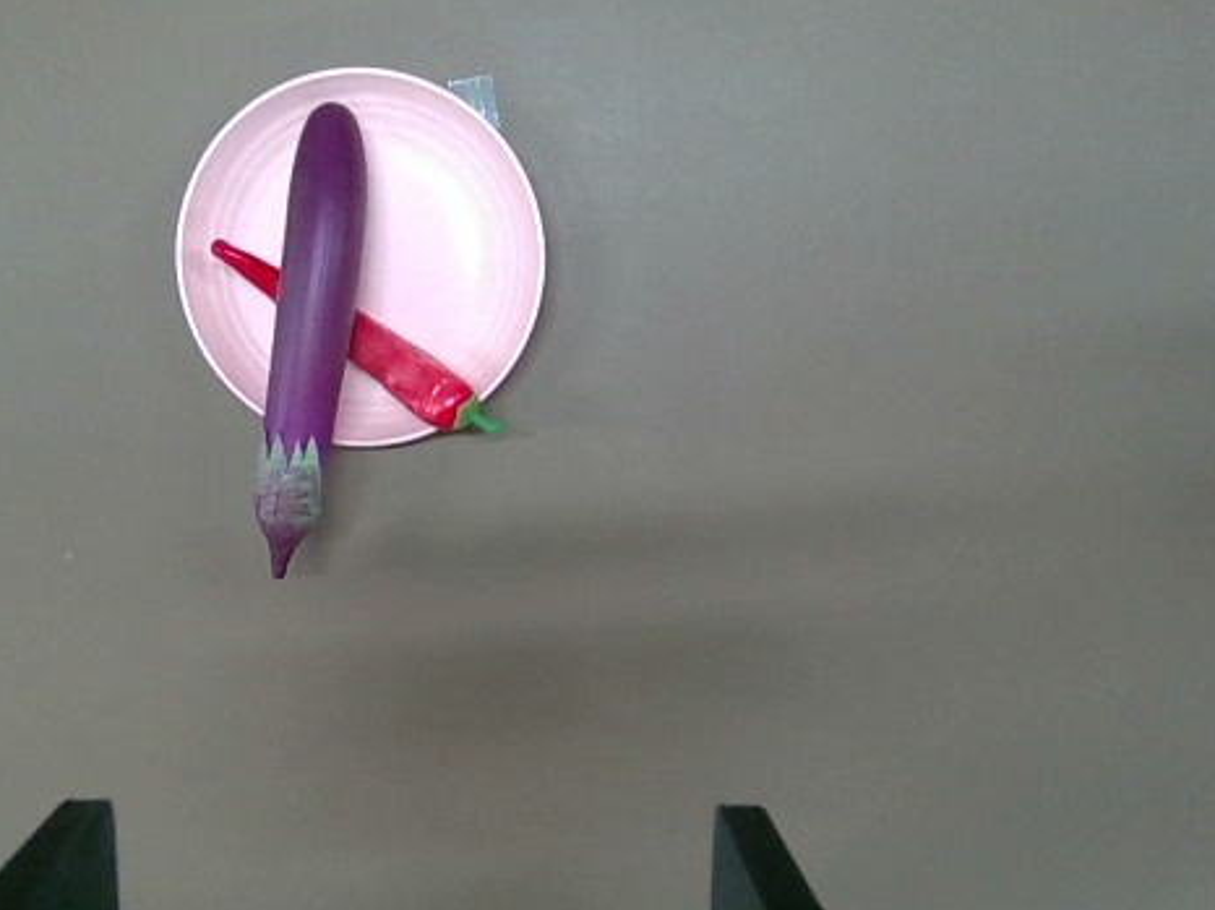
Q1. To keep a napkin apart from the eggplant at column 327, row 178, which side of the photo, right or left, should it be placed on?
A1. Right

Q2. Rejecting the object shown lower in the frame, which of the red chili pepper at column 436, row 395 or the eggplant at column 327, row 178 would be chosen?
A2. The eggplant

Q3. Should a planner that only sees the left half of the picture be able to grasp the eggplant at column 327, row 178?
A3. Yes

